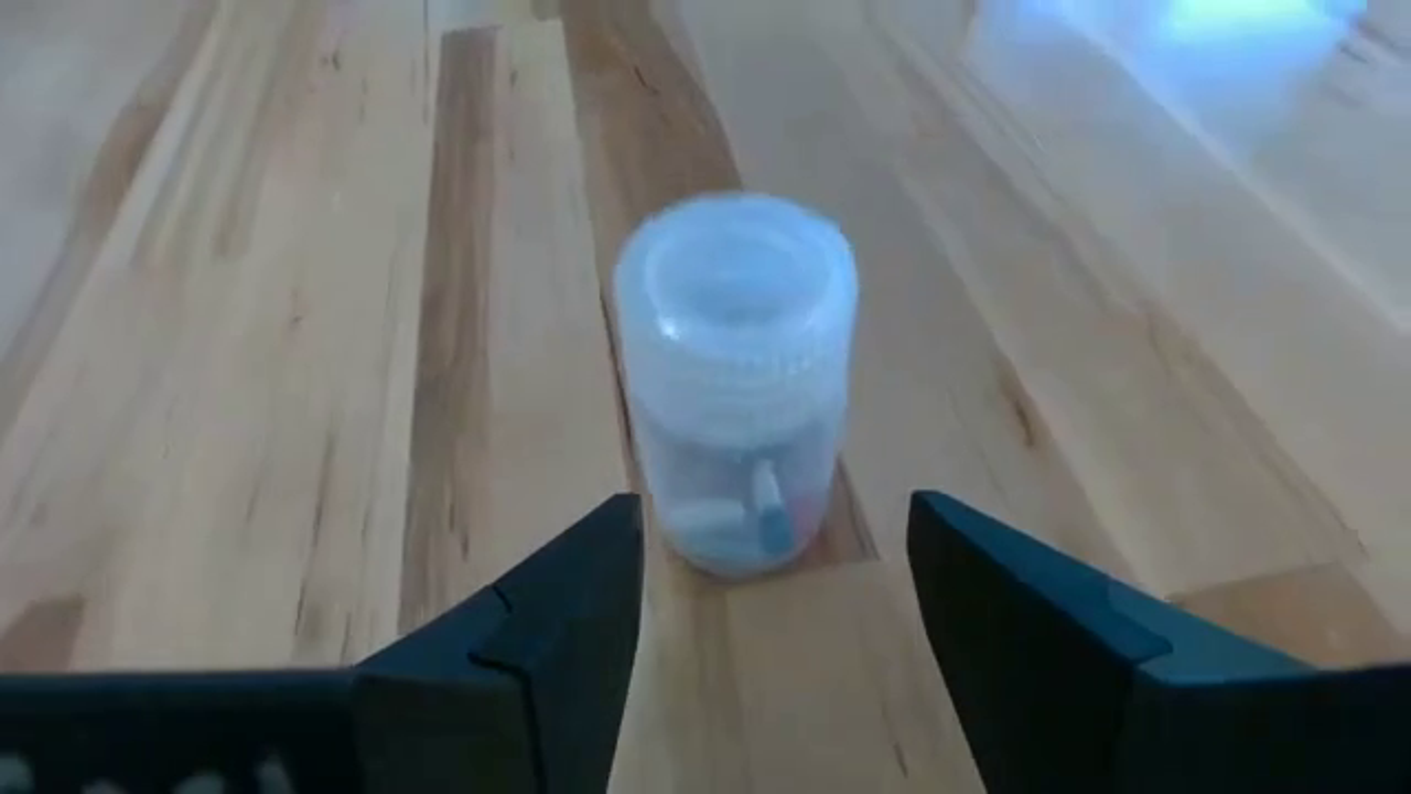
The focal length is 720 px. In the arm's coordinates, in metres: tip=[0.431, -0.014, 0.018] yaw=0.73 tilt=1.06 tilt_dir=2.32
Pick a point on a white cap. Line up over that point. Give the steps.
White cap: pixel (737, 274)
Spot straight below the gripper: (789, 522)
Gap right in the image ≈ -0.007 m
Gap up in the image ≈ 0.018 m
Image right, in the arm's axes = (cos(yaw), sin(yaw)) = (cos(0.73), sin(0.73)) = (0.745, 0.667)
Image up, in the arm's axes = (-sin(yaw), cos(yaw)) = (-0.667, 0.745)
Move = gap right × image right + gap up × image up = -0.007 × (0.745, 0.667) + 0.018 × (-0.667, 0.745) = (-0.017, 0.009) m
Goal = tip + move = (0.431, -0.014) + (-0.017, 0.009) = (0.414, -0.005) m
Length of the move = √((-0.017)² + 0.009²) = 0.019 m
Lined up before the move (within 0.02 m)? 0.019 < 0.02, so yes
